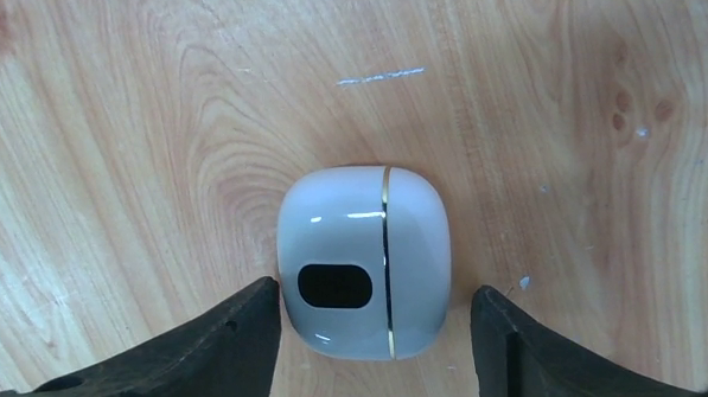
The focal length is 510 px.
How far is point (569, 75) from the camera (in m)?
0.128
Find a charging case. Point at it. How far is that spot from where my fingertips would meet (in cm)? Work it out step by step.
Where the fingertips would meet: at (374, 292), depth: about 14.9 cm
Charging case: at (363, 222), depth: about 12.2 cm
Ahead = object depth - fingertip depth = 12.2 - 14.9 = -2.7 cm
Right of the fingertips: about -0.1 cm
Down from the fingertips: about -2.0 cm
Total distance = sqrt(ahead^2 + right^2 + down^2) = sqrt((-2.7)^2 + (-0.1)^2 + (-2.0)^2) = 3.4 cm
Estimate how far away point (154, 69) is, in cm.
13.5
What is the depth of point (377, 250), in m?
0.123
